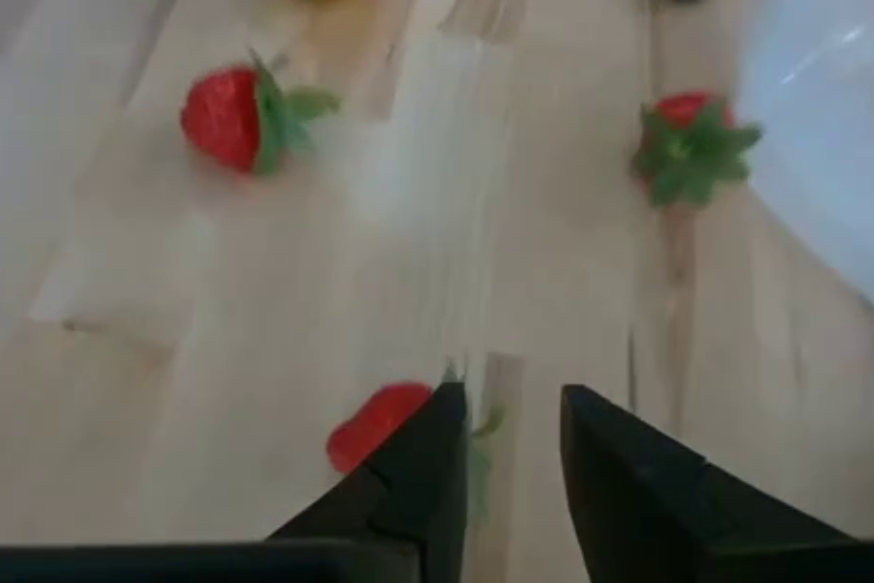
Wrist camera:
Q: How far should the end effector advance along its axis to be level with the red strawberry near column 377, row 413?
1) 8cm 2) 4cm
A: 2
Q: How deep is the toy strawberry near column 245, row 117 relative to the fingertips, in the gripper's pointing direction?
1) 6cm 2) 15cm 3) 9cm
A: 3
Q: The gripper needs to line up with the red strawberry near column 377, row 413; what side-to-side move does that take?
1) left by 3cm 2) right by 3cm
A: 1
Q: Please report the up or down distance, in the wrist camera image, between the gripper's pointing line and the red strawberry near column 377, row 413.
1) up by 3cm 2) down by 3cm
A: 2
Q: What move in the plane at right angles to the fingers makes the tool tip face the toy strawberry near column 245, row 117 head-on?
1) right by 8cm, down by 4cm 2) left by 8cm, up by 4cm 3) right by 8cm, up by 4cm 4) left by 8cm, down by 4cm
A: 2
